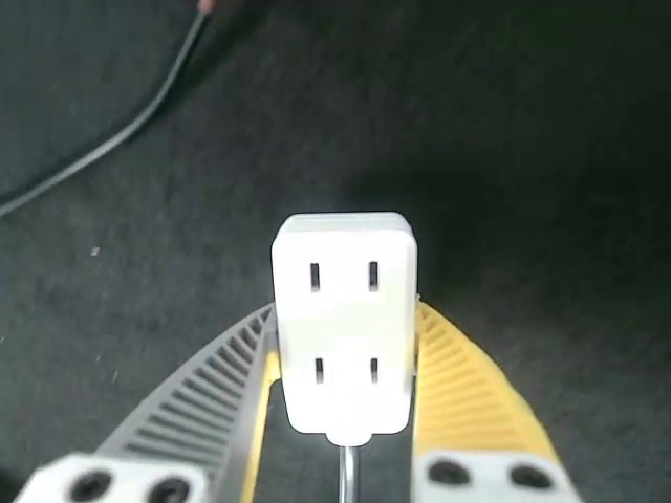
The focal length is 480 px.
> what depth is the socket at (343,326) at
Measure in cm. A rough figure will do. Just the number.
11
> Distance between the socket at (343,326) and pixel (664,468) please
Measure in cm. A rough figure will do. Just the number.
10
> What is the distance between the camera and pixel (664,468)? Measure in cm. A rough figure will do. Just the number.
12
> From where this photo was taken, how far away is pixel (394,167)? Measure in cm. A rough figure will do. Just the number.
12
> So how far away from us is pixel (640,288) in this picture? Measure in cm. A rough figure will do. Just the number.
11
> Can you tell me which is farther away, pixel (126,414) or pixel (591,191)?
pixel (126,414)
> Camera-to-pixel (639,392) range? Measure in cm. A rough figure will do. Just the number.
12
